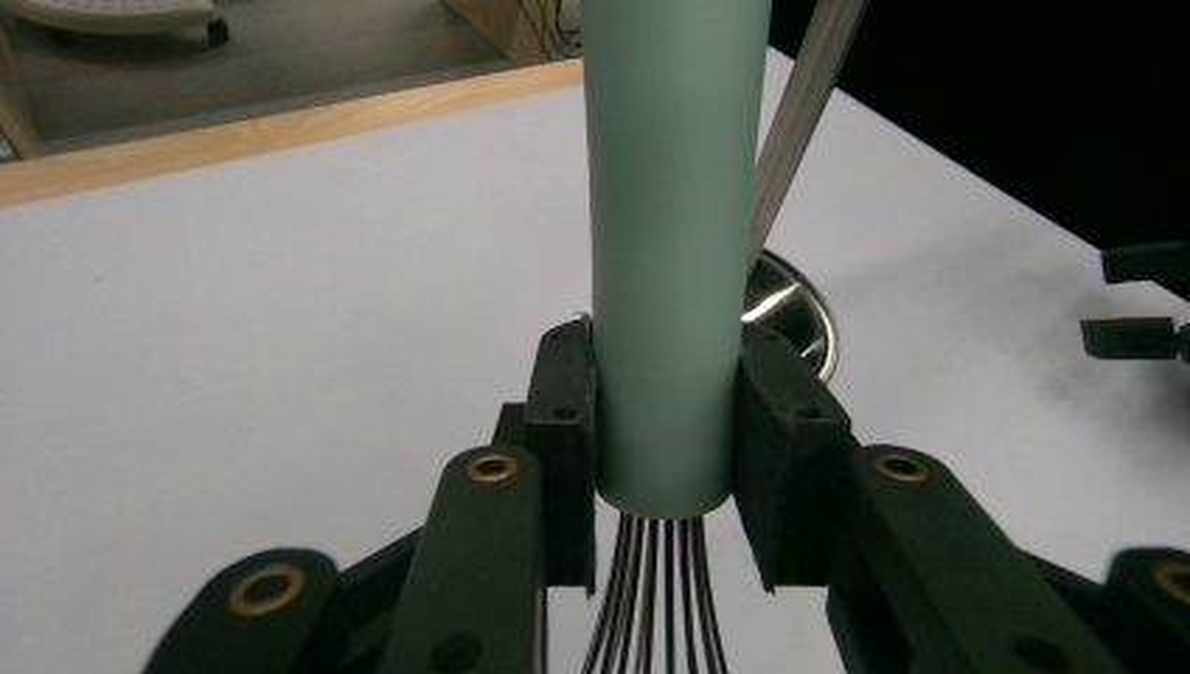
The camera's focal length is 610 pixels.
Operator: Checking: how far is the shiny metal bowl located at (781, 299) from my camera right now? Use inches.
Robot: 14.5 inches.
